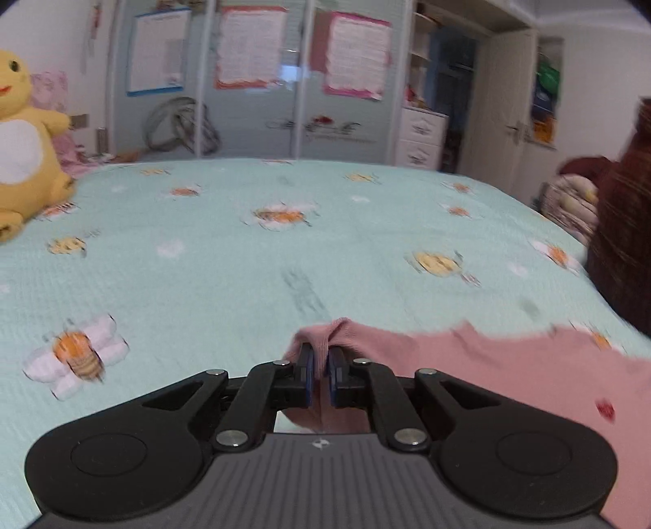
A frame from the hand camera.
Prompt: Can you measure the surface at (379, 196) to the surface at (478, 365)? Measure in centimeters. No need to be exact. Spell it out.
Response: sixty-two centimetres

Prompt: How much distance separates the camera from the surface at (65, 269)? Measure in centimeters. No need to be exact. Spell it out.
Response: thirty-eight centimetres

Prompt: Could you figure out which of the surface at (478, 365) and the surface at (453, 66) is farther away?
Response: the surface at (453, 66)

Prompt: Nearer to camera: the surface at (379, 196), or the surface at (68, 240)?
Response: the surface at (68, 240)

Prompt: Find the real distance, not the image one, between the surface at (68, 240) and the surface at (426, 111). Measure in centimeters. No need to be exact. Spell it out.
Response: two hundred twenty-five centimetres

